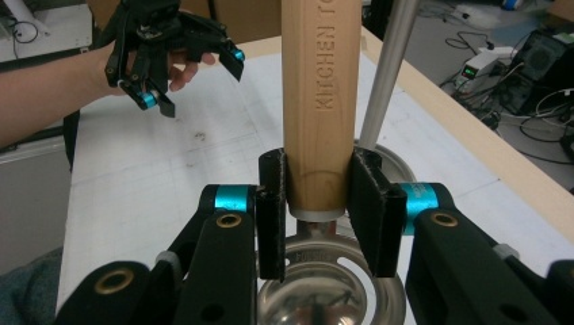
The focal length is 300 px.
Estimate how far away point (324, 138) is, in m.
0.093
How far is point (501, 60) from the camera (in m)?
1.594
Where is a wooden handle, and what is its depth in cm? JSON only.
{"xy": [321, 22], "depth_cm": 8.4}
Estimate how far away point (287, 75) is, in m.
0.091
